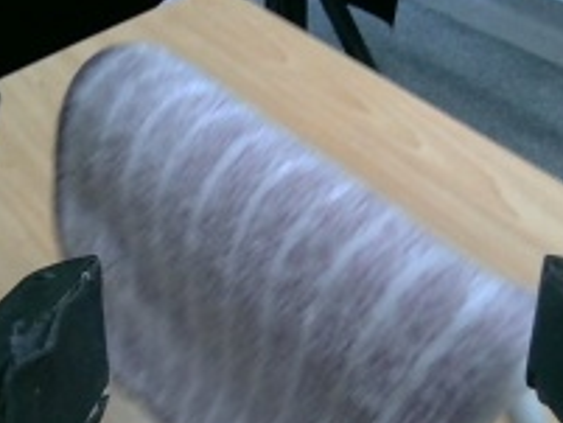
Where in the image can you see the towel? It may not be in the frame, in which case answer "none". x=289, y=343
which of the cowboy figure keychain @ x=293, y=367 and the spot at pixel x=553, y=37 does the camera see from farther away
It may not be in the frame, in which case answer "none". none
